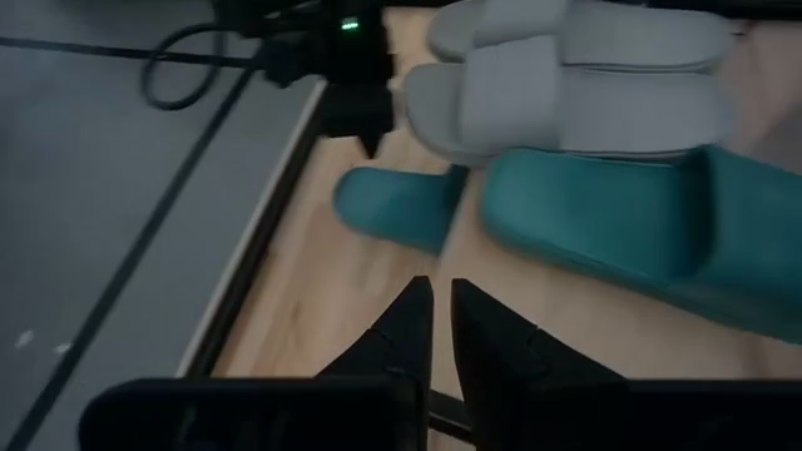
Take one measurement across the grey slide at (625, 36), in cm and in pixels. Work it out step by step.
Physical span: about 25.7 cm
Edges: (430, 26), (732, 42)
Span in pixels = sqrt((732 - 430)^2 + (42 - 26)^2) = 302 px
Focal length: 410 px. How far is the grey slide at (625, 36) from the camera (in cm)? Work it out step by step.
Depth = focal length * physical span / span in pixels = 410 * 25.7 / 302 = 34.9 cm
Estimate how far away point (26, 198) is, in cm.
177.3
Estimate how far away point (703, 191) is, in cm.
25.2
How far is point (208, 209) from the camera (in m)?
1.623
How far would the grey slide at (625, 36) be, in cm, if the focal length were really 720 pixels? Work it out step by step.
Depth = focal length * physical span / span in pixels = 720 * 25.7 / 302 = 61.3 cm
